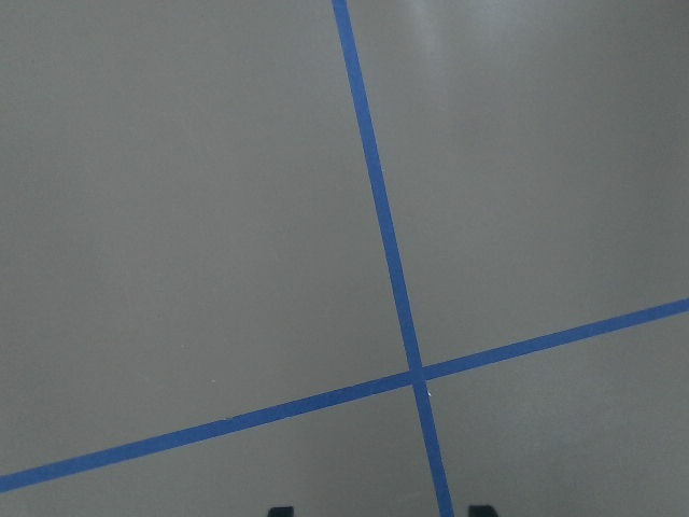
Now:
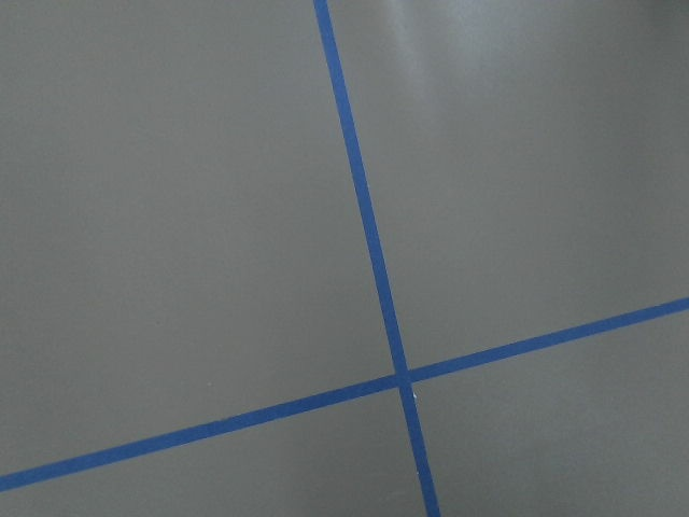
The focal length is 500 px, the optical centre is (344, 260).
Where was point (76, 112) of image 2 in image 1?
[72, 91]
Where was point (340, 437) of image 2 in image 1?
[351, 437]
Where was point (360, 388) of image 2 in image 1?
[372, 386]
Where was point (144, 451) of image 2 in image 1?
[146, 452]
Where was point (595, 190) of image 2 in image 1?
[618, 180]
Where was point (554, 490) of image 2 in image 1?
[571, 491]
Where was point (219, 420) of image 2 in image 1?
[224, 419]
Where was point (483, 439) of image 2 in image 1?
[499, 439]
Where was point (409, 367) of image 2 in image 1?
[424, 364]
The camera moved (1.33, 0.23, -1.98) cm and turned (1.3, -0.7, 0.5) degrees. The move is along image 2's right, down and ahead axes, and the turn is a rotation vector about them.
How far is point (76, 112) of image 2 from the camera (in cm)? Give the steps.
In image 1: (72, 91)
Lens distortion: small
With the camera's turn undone = (72, 91) rotated by (-1.3, 0.7, -0.5) degrees = (80, 107)
Parallax in y = 107 - 112 = -5 px, too small to triangulate
Depth by eye ~ 35.0 cm
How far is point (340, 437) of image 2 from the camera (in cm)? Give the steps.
In image 1: (351, 437)
Lens distortion: small
With the camera's turn undone = (351, 437) rotated by (-1.3, 0.7, -0.5) degrees = (359, 450)
Parallax in x = 359 - 340 = 19 px
Pixels from centre = 359 - 344 = 15 px
Depth = (focal length * move right - pixels from centre * move ahead) / parallax = (500 * 1.33 - 15 * (-1.98)) / 19 = (665 - (-29.7)) / 19 = 694.7 / 19 = 36.6 cm
